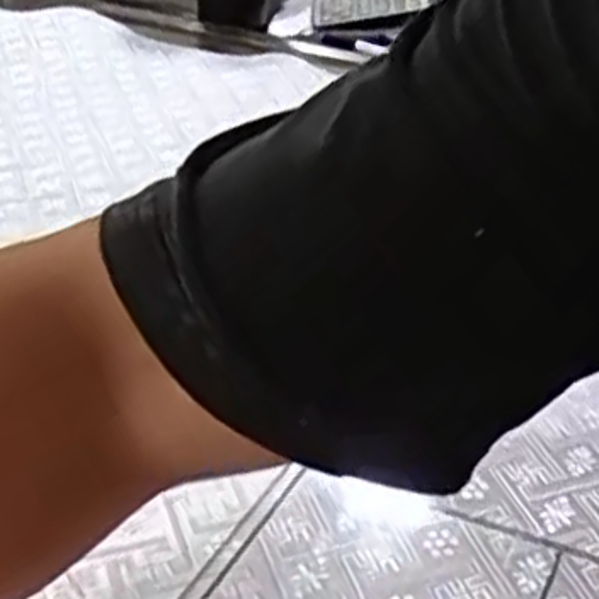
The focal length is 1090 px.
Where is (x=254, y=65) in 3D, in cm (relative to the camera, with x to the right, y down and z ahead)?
(-4.5, -23.4, 108.6)

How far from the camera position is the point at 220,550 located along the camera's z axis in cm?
47.1

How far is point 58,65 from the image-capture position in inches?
40.87

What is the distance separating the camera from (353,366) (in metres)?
0.28

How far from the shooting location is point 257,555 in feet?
1.54

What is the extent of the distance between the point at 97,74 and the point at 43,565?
2.557 feet

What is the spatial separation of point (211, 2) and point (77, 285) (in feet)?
3.35

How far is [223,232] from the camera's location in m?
0.29

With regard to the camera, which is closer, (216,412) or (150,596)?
(216,412)

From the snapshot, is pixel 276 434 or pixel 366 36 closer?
pixel 276 434

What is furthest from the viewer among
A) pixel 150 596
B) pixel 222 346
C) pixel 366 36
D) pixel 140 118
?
pixel 366 36

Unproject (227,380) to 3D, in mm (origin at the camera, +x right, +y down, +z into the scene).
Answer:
(-19, 21, 286)

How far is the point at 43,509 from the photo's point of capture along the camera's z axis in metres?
0.29

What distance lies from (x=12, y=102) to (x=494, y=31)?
2.473 feet

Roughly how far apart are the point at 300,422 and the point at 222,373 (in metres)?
0.02

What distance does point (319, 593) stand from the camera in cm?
45.2

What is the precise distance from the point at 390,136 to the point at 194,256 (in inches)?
2.36

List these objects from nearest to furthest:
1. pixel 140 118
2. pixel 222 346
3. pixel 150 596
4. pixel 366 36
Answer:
pixel 222 346
pixel 150 596
pixel 140 118
pixel 366 36

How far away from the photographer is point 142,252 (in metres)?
0.30

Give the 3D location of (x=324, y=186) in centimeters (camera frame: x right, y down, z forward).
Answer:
(0.6, -2.9, 28.1)

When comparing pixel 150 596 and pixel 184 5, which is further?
pixel 184 5

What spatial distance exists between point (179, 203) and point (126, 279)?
25mm

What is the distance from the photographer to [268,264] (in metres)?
0.28
